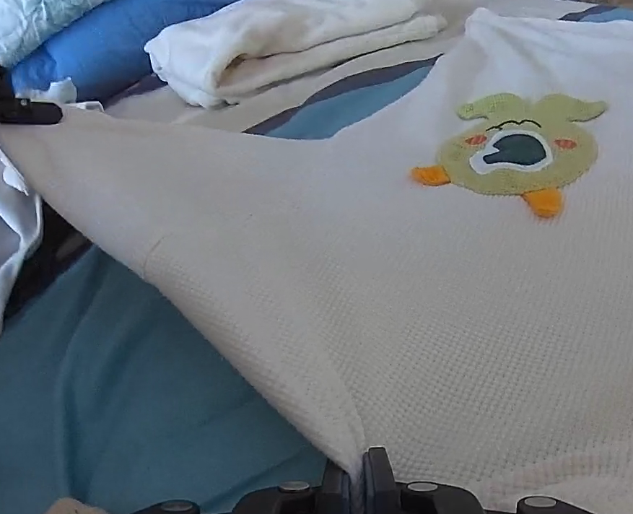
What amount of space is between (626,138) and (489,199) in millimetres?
115

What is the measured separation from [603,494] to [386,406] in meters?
0.071

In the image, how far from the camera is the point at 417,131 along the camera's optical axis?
334 millimetres

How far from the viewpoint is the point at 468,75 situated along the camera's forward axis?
0.411m

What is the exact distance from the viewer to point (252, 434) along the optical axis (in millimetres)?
204

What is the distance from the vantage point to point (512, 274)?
0.647 feet

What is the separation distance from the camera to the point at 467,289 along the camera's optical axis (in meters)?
0.196

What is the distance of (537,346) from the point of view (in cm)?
16.7

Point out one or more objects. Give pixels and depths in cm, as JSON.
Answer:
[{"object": "cream waffle-knit cardigan", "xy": [431, 292], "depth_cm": 19.8}, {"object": "folded white garment", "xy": [302, 32], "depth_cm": 54.4}]

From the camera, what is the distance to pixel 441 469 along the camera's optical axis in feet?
0.466

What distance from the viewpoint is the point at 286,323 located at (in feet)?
0.610

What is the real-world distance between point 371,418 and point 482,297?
0.065m

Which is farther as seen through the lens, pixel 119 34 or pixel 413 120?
pixel 119 34

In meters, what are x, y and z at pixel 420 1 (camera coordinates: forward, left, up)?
(0.584, -0.116, 0.309)

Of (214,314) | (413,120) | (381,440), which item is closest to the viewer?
(381,440)

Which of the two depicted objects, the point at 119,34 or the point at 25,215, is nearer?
the point at 25,215

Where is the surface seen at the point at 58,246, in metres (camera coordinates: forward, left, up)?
(0.414, 0.214, 0.015)

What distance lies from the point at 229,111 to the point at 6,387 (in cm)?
32.8
